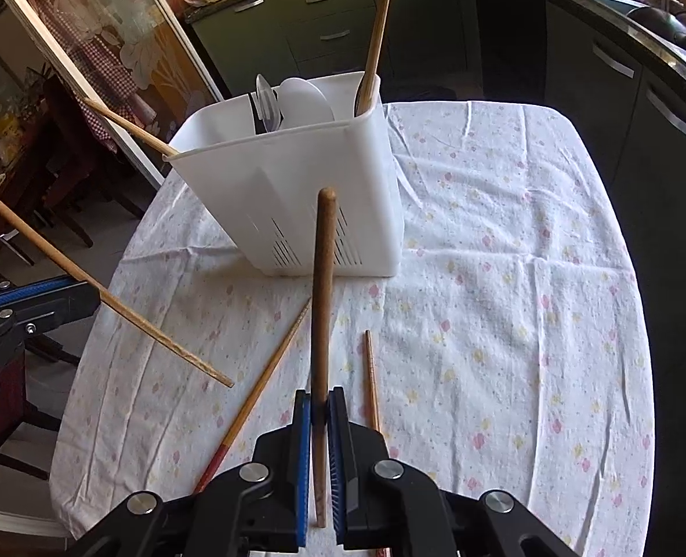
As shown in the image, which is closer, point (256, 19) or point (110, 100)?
point (110, 100)

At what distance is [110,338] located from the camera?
1.156ft

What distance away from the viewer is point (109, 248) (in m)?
1.716

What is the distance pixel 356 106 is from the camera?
0.194 m

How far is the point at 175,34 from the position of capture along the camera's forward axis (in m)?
1.270

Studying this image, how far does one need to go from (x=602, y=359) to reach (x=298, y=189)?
0.255 m

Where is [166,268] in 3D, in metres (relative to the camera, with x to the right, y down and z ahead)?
(-0.206, -0.015, 0.385)

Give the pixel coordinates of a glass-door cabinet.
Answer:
(73,39)

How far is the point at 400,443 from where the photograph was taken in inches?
8.94

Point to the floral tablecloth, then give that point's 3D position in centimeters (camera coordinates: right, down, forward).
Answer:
[490, 340], at (11.3, 4.4, 25.2)

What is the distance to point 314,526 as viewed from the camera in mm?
205

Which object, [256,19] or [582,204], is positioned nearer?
[582,204]

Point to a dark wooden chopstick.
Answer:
[320, 305]

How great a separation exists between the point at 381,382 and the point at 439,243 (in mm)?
131

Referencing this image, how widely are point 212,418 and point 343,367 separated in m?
0.120

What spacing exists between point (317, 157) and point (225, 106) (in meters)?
0.103

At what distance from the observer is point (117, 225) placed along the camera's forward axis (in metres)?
1.816

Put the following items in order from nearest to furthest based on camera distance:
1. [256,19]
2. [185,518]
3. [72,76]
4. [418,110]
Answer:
[185,518], [418,110], [72,76], [256,19]

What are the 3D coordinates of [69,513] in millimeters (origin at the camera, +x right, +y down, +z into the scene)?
(-292, 246, 236)

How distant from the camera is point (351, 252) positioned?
0.908ft
